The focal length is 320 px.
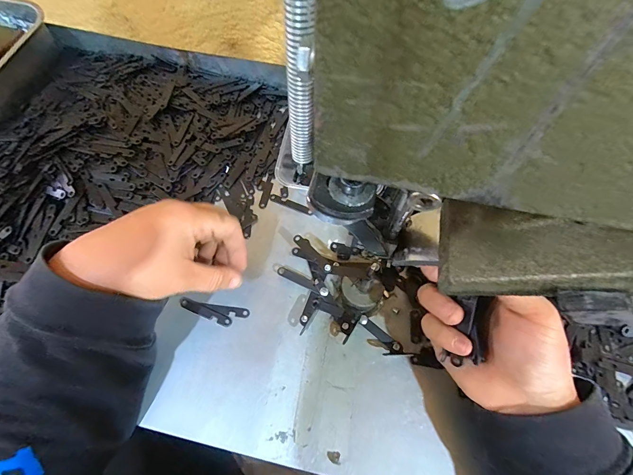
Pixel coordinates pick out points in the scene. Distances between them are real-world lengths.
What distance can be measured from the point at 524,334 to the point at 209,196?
0.309 meters

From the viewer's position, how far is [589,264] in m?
0.113

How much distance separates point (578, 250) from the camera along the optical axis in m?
0.117

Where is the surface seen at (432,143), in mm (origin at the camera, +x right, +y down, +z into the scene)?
(27, -22, 74)

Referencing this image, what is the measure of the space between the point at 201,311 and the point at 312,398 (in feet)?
0.418

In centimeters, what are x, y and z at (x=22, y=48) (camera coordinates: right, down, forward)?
(-33.0, -21.2, 36.2)

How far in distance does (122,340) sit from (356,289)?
0.189 metres

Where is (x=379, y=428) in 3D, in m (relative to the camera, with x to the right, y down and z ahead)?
(0.051, 0.156, 0.265)

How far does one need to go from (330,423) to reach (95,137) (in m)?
0.378

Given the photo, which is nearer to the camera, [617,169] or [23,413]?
[617,169]

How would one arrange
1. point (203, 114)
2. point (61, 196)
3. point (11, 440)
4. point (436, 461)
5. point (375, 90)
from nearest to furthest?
point (375, 90) < point (11, 440) < point (436, 461) < point (61, 196) < point (203, 114)

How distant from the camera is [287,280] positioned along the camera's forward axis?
1.034 ft

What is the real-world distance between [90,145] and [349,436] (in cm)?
39.0

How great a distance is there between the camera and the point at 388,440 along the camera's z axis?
0.857 ft

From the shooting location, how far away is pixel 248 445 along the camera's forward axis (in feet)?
0.849

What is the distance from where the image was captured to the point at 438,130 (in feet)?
0.233

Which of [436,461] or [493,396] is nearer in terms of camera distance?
[493,396]

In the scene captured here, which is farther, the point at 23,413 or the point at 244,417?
the point at 244,417

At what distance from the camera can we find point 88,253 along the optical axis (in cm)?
21.0

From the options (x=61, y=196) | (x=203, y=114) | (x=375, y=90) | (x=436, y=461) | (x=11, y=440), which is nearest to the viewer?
(x=375, y=90)

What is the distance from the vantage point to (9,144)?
0.344 metres

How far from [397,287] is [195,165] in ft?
0.834

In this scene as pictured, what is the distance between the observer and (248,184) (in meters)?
0.362
